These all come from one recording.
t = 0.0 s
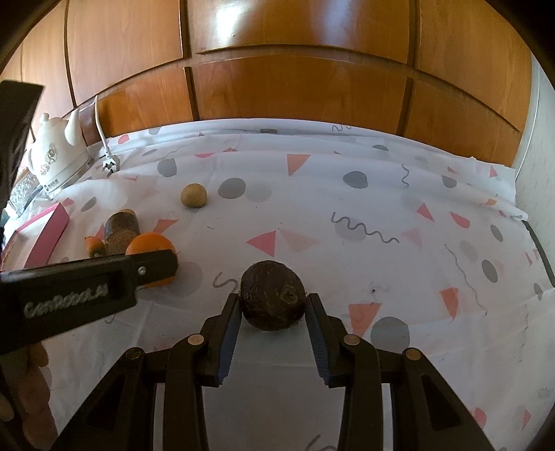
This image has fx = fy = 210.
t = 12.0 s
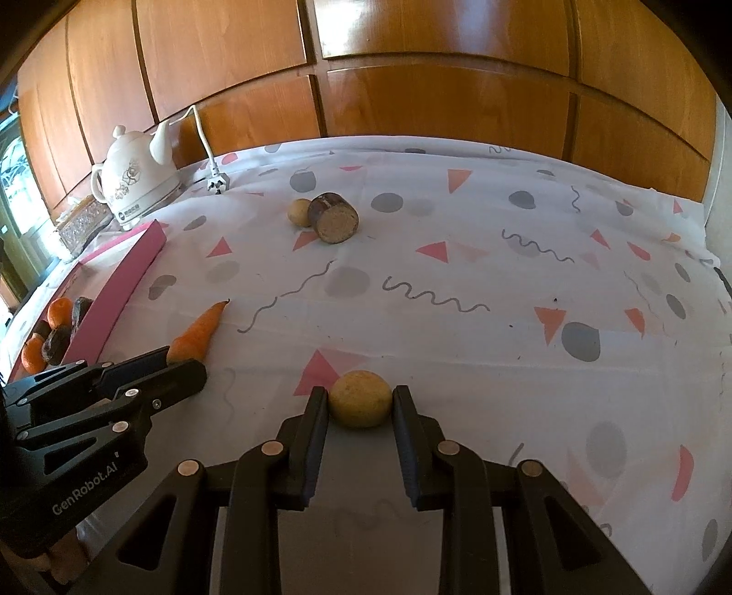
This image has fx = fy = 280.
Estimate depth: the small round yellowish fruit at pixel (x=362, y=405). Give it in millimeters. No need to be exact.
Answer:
106 millimeters.
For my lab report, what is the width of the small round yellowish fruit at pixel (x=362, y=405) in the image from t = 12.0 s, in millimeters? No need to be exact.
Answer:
25 millimeters.
